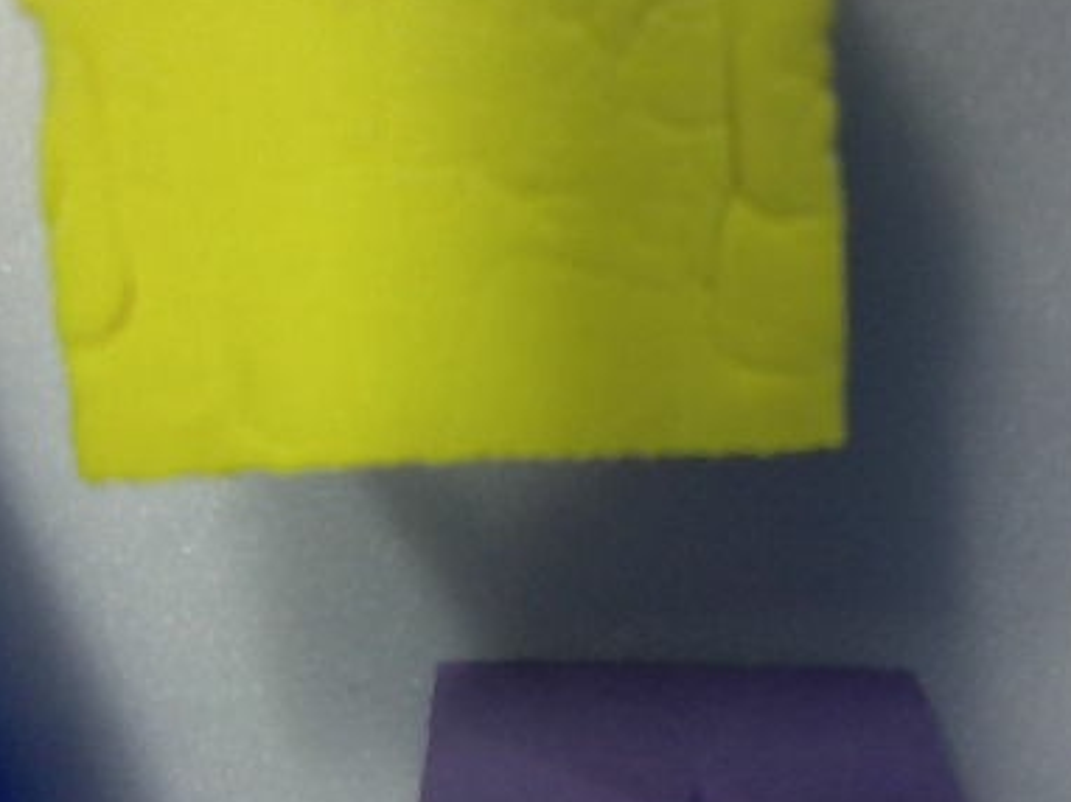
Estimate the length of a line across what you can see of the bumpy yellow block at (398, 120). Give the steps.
Real size ≈ 5.6 cm
Edge pixels: (43, 120), (834, 120)
Apparent size = 834 - 43 = 791 px
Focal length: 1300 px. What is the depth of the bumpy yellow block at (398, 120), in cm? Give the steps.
Depth = focal length · real size / apparent size = 1300 · 5.6 / 791 = 9.2 cm
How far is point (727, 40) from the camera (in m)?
0.091
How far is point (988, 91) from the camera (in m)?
0.152
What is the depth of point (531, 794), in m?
0.135
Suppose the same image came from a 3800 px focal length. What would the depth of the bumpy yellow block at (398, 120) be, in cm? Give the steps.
Depth = focal length · real size / apparent size = 3800 · 5.6 / 791 = 26.9 cm
